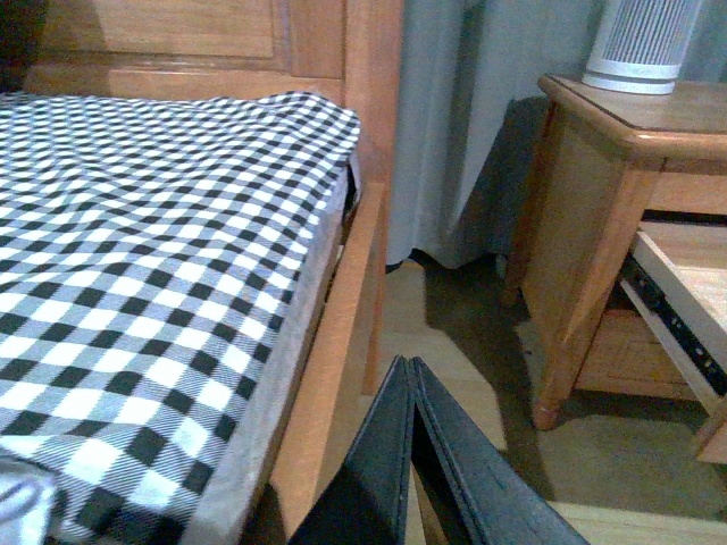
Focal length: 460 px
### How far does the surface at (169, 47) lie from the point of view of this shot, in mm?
559 millimetres

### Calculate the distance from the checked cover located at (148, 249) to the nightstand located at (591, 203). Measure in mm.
519 millimetres

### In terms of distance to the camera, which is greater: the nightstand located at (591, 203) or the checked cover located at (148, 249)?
the nightstand

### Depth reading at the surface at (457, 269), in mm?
1236 millimetres

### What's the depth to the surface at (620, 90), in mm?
662 millimetres

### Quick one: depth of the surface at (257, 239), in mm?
261 millimetres

